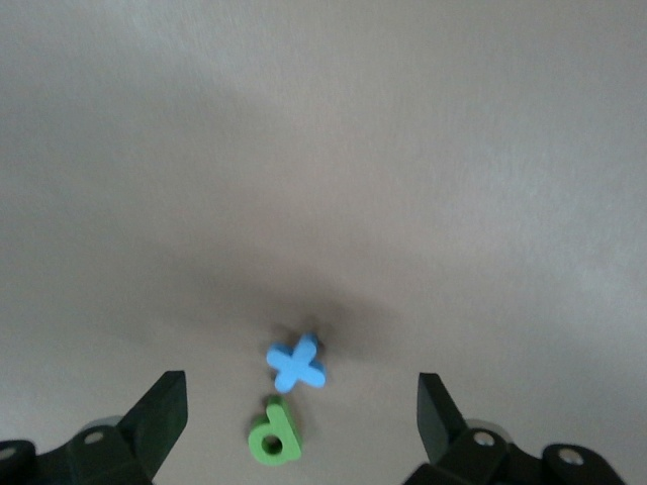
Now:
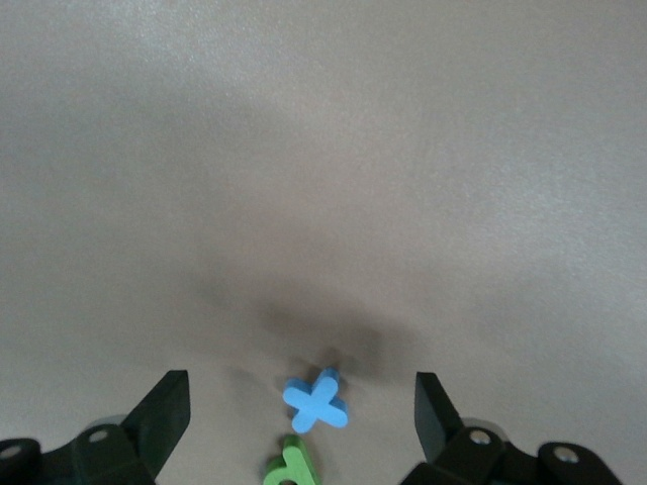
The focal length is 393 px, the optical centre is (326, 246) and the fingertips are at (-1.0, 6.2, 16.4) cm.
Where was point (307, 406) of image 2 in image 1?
[288, 368]
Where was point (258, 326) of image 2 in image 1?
[243, 298]
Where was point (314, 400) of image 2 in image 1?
[295, 362]
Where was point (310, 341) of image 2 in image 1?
[292, 309]
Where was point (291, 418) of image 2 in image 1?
[274, 379]
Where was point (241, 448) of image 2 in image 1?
[227, 407]
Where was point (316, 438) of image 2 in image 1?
[297, 396]
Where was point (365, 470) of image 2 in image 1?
[341, 426]
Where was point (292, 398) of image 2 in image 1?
[275, 361]
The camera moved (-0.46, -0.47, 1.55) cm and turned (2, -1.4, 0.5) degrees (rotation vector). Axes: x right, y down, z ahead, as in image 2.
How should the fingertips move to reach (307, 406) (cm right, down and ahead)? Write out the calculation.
Match in image 1: (288, 368)
Lens distortion: small
Corrected for the turn = (288, 368) rotated by (-2, 1.4, -0.5) degrees = (298, 383)
Disparity in y = 383 - 406 = -23 px
Pixels from centre = 383 - 246 = 137 px
Depth = (focal length × move down - pixels from centre × move ahead) / disparity = (393 × (-0.47) - 137 × 1.55) / (-23) = (-184.71 - 212.35) / (-23) = -397.06 / (-23) = 17.3 cm
Right of the camera = (x - centre x) × depth / focal length = (307 - 326) × 17.3 / 393 = -0.8 cm
Down from the camera = (y - centre y) × depth / focal length = (406 - 246) × 17.3 / 393 = 7.0 cm
From the fingertips = (right, down, depth) - fingertips = (-0.8, 7.0, 17.3) - (-1.0, 6.2, 16.4) = (0.2, 0.8, 0.9) cm
Between the fingers? maybe
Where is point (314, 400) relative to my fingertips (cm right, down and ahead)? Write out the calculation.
Match in image 1: (295, 362)
Lens distortion: small
Corrected for the turn = (295, 362) rotated by (-2, 1.4, -0.5) degrees = (305, 377)
Disparity in y = 377 - 400 = -23 px
Pixels from centre = 377 - 246 = 131 px
Depth = (focal length × move down - pixels from centre × move ahead) / disparity = (393 × (-0.47) - 131 × 1.55) / (-23) = (-184.71 - 203.05) / (-23) = -387.76 / (-23) = 16.9 cm
Right of the camera = (x - centre x) × depth / focal length = (314 - 326) × 16.9 / 393 = -0.5 cm
Down from the camera = (y - centre y) × depth / focal length = (400 - 246) × 16.9 / 393 = 6.6 cm
From the fingertips = (right, down, depth) - fingertips = (-0.5, 6.6, 16.9) - (-1.0, 6.2, 16.4) = (0.5, 0.4, 0.5) cm
Between the fingers? yes
